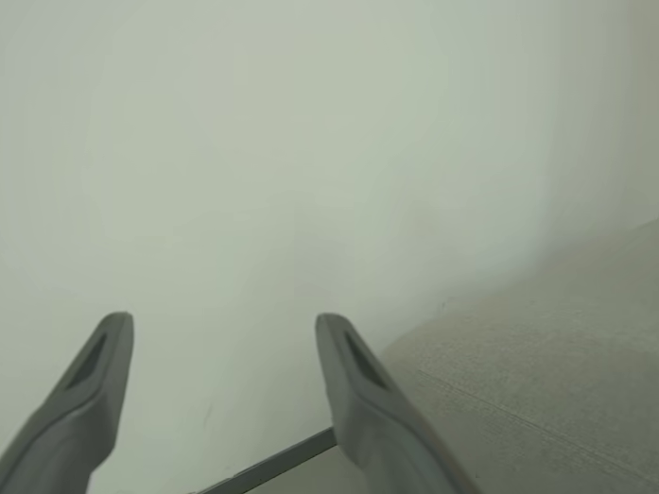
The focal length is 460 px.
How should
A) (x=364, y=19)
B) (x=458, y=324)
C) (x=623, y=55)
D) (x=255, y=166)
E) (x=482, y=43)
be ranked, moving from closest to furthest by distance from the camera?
(x=458, y=324) → (x=255, y=166) → (x=364, y=19) → (x=482, y=43) → (x=623, y=55)

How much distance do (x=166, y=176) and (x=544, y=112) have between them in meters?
0.86

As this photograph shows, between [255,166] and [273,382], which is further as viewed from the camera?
[273,382]

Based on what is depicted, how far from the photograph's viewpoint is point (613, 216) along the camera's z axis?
54.90 inches

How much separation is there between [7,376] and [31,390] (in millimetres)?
39

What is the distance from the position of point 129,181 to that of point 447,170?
62.0 centimetres

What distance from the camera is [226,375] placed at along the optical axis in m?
0.73

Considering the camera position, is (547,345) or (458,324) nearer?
(547,345)

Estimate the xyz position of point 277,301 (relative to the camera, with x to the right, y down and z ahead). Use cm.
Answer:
(-8.7, 9.2, 77.0)

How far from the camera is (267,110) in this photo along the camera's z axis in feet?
2.31

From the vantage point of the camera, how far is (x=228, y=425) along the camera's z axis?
747mm

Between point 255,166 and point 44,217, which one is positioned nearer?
point 44,217

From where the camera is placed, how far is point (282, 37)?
70.1cm

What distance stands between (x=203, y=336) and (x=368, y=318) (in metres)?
0.34

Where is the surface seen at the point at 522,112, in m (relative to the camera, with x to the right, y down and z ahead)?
(0.395, -0.277, 1.071)

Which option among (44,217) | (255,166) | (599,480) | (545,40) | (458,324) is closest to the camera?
(599,480)

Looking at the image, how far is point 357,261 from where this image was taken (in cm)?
86.5

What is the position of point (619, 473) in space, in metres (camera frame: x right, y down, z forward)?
(0.236, 0.186, 0.397)

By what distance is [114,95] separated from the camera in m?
0.57

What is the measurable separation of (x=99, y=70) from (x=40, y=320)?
336 mm

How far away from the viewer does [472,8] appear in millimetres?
922

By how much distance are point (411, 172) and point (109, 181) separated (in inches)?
21.71

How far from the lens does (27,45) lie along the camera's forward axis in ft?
1.64
